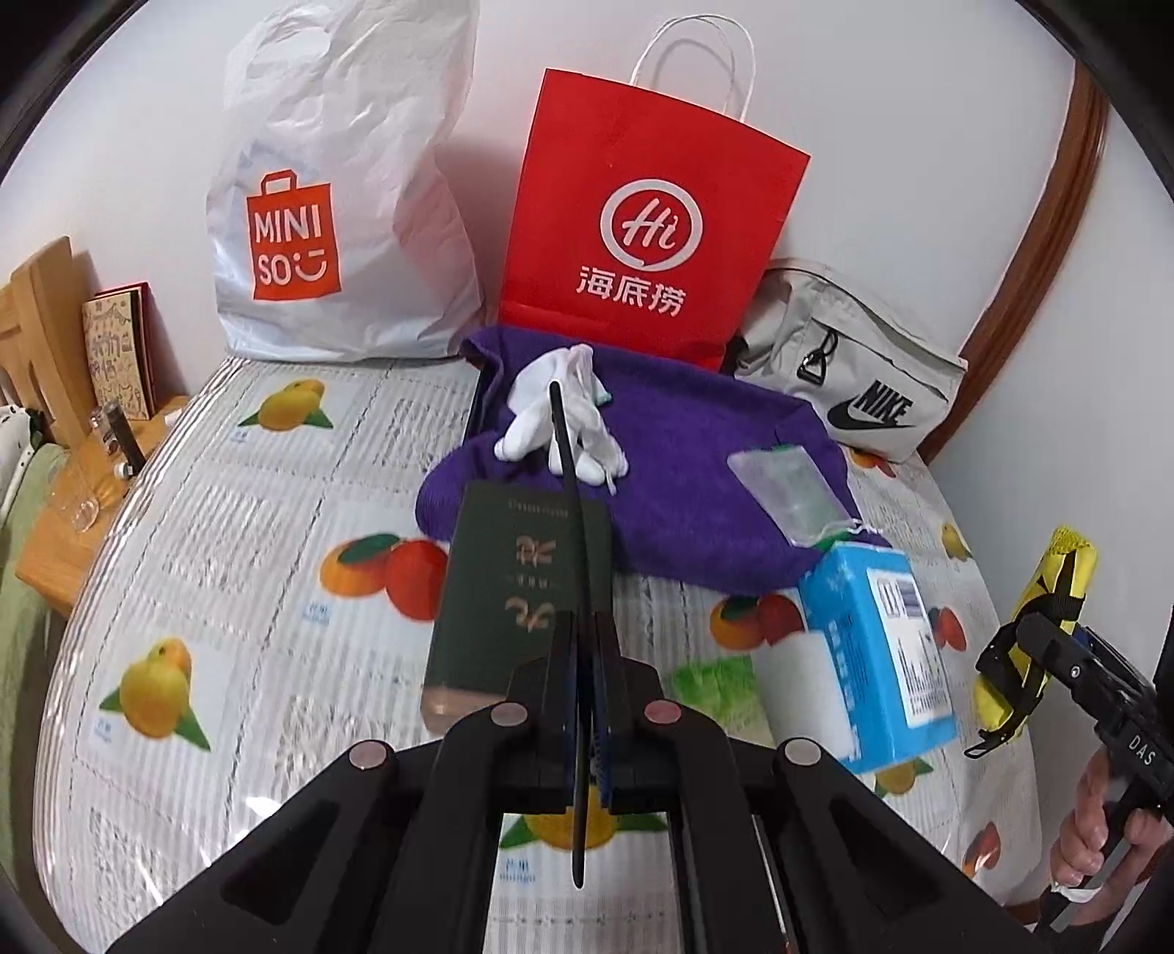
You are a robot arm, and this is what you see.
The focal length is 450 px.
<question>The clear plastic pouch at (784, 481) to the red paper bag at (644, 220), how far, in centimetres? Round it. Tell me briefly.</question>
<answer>I get 25cm.</answer>
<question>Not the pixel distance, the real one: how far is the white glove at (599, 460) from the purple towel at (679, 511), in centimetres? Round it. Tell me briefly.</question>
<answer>They're about 7cm apart.</answer>
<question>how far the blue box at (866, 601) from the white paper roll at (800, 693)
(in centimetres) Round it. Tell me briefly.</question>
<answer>Somewhere around 8cm.</answer>
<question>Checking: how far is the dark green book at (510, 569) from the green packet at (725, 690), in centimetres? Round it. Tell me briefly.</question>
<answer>Close to 13cm.</answer>
